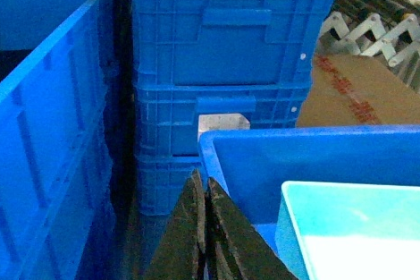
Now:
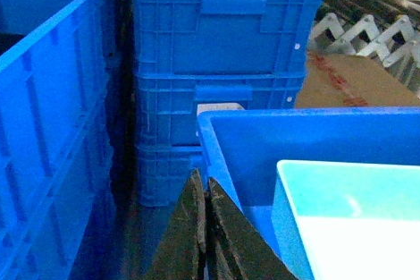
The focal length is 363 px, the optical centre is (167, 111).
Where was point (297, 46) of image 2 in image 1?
[302, 56]
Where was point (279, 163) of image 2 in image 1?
[283, 184]
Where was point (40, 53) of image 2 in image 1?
[32, 84]
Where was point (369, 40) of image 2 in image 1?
[375, 39]
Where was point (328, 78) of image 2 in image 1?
[333, 80]
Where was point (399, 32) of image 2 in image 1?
[406, 31]
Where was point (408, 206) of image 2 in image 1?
[416, 226]
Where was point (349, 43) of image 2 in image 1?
[355, 42]
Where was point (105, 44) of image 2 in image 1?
[103, 55]
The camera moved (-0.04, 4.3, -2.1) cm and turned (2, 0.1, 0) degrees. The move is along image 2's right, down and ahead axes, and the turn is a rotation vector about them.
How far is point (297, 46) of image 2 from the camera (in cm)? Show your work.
Match in image 1: (302, 56)
Lens distortion: small
Without the rotation = (302, 56) rotated by (-2, -0.1, 0) degrees = (301, 69)
Parallax in y = 69 − 46 = 23 px
Pixels from centre = 69 − 111 = -42 px
Depth = (focal length × move down − pixels from centre × move ahead) / parallax = (363 × 4.3 − (-42) × (-2.1)) / 23 = (1560.9 − 88.2) / 23 = 1472.7 / 23 = 64.0 cm
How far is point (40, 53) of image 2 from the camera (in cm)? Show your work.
Match in image 1: (32, 84)
Lens distortion: small
Without the rotation = (32, 84) rotated by (-2, -0.1, 0) degrees = (32, 97)
Parallax in y = 97 − 53 = 44 px
Pixels from centre = 97 − 111 = -14 px
Depth = (focal length × move down − pixels from centre × move ahead) / parallax = (363 × 4.3 − (-14) × (-2.1)) / 44 = (1560.9 − 29.4) / 44 = 1531.5 / 44 = 34.8 cm
